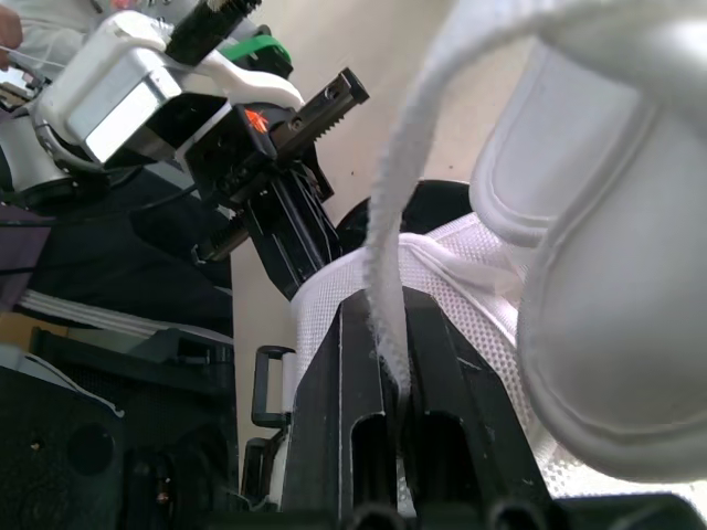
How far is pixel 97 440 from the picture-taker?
0.896ft

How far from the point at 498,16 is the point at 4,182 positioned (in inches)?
12.94

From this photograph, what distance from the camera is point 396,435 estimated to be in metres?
0.063

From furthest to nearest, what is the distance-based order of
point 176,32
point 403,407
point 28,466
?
point 28,466, point 176,32, point 403,407

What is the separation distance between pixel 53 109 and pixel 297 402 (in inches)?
5.11

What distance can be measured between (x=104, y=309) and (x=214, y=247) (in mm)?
750

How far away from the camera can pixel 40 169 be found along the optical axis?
27.9 centimetres

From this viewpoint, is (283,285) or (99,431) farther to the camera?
(99,431)

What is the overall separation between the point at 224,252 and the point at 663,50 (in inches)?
7.04

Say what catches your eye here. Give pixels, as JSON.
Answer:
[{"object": "white strap", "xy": [386, 266]}]

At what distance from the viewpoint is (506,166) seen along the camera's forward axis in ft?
0.337

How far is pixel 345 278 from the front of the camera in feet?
0.474

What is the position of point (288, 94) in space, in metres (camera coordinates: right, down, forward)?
(-0.030, -0.078, 0.193)

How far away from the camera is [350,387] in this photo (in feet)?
0.206

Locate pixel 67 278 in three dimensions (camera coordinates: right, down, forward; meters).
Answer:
(-0.533, 0.023, 0.791)

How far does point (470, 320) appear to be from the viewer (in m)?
0.096

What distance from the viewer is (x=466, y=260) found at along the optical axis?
0.348ft

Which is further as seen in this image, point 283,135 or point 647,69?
point 283,135
